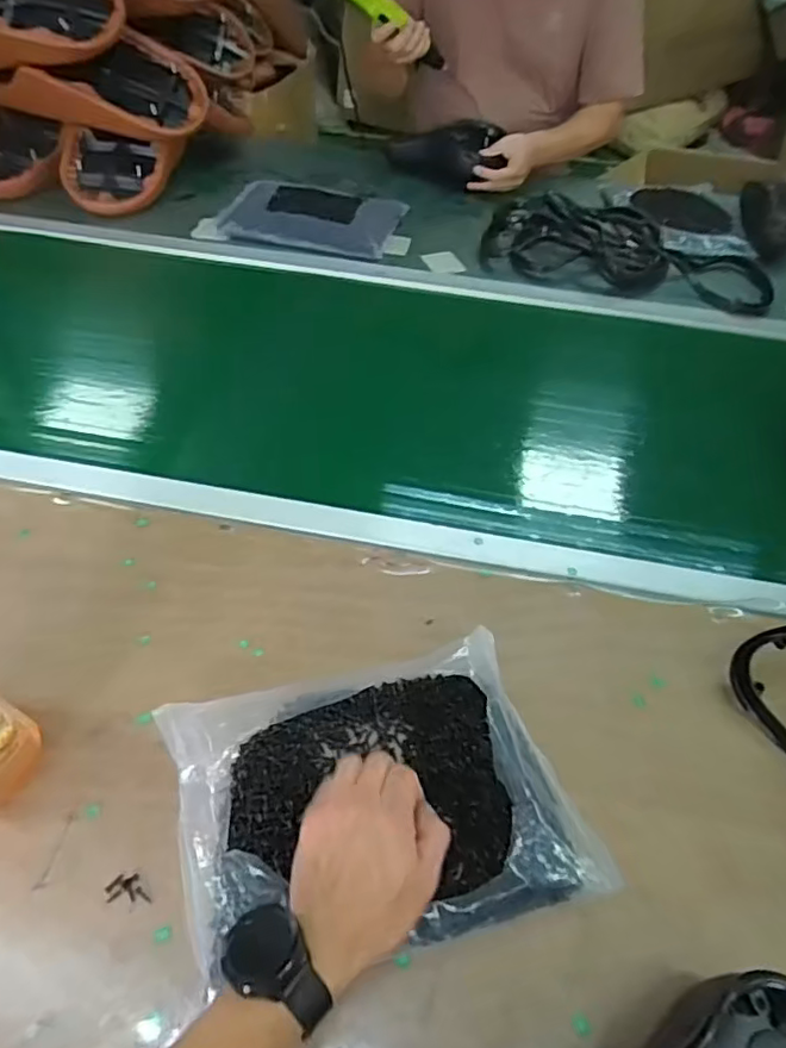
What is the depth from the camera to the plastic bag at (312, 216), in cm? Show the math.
Opposite edges: (228, 205), (395, 232)
Real size parallel to the image plane ~ 30.0 cm
Size in pixels = sqrt((395 - 228)**2 + (232 - 205)**2) = 169 px
Focal length ~ 660 px
Depth = focal length * real size / size in pixels = 660 * 30.0 / 169 = 117.2 cm
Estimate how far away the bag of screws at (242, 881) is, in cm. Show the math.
Opposite edges: (192, 944), (603, 844)
Real size parallel to the image plane ~ 31.9 cm
Size in pixels = sqrt((603 - 192)**2 + (944 - 844)**2) = 423 px
Depth = focal length * real size / size in pixels = 660 * 31.9 / 423 = 49.8 cm
